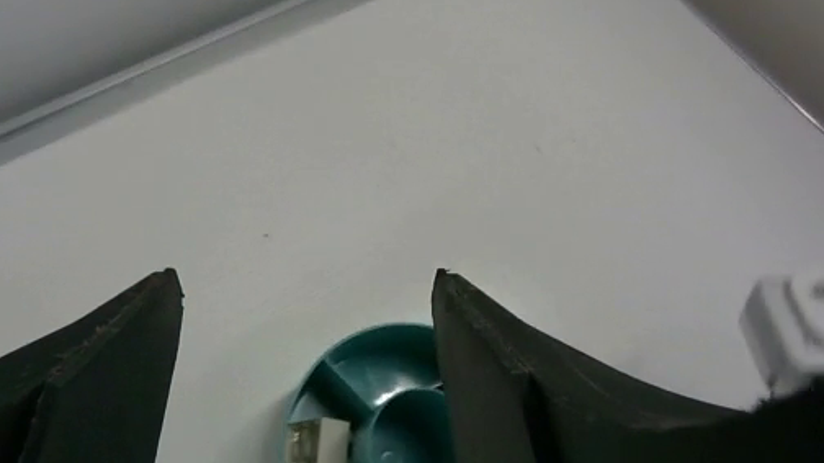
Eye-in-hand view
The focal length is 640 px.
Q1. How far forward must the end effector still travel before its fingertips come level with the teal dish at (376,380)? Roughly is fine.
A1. About 0.09 m along the axis.

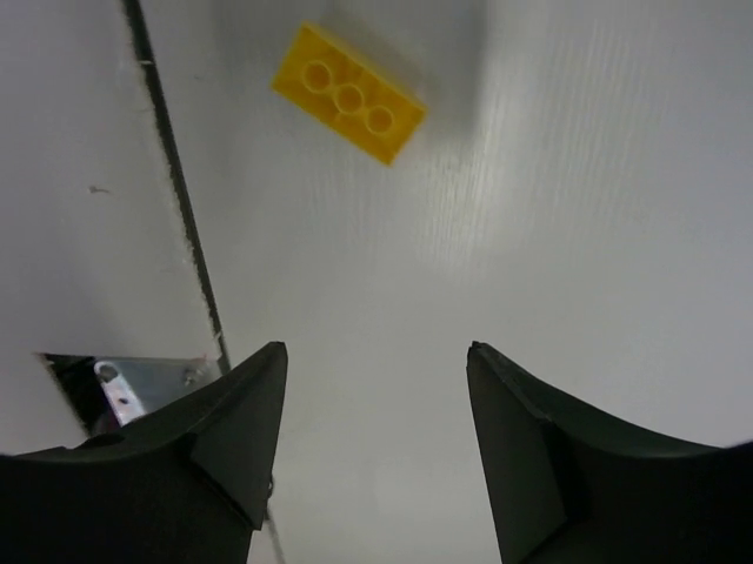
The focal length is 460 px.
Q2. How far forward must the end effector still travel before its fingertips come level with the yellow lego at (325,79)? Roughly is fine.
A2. About 0.11 m along the axis.

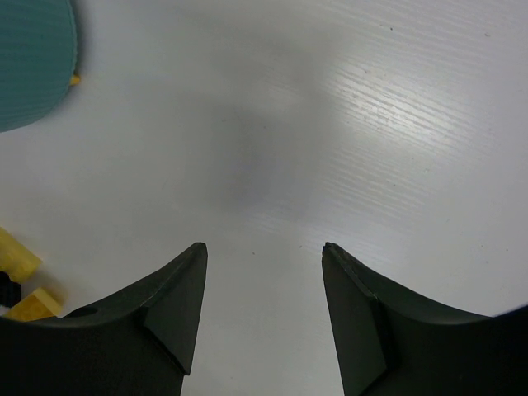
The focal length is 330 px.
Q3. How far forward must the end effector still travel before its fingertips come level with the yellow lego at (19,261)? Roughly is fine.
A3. About 0.08 m along the axis.

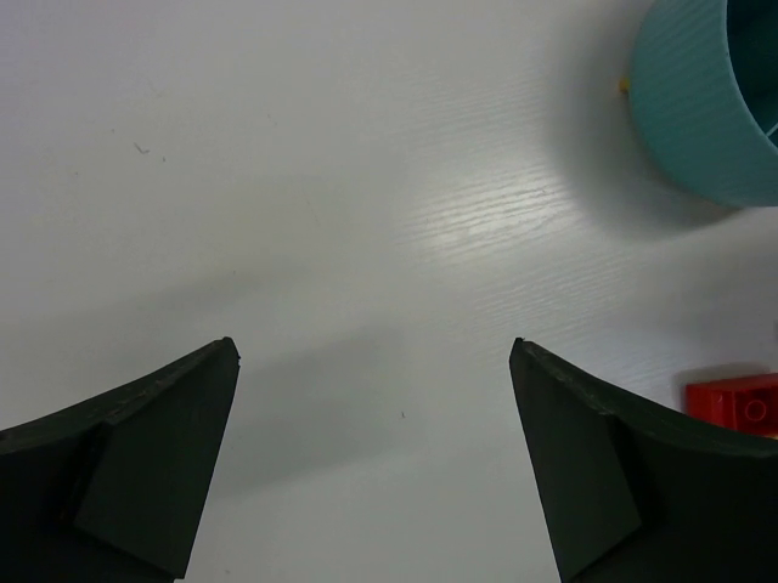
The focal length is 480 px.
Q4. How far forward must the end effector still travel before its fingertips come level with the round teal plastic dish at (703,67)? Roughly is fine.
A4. About 0.13 m along the axis.

